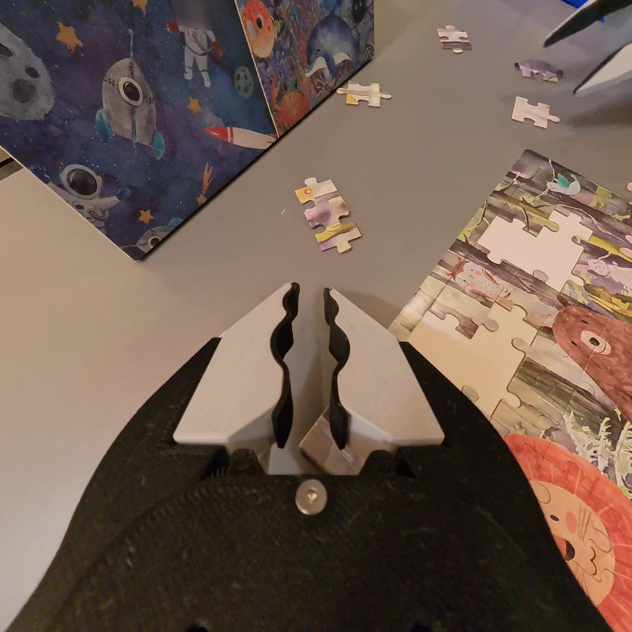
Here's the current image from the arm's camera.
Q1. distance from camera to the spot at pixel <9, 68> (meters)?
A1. 0.107 metres

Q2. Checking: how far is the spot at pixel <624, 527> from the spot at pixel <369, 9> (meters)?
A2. 0.407 metres

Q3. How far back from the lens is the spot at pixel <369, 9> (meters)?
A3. 0.235 metres

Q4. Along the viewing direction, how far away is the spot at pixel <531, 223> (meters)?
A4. 0.201 metres

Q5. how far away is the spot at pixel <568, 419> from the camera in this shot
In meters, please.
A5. 0.152 metres

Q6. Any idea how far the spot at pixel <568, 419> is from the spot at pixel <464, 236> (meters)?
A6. 0.130 metres

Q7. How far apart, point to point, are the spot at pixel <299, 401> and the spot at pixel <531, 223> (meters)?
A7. 0.215 metres

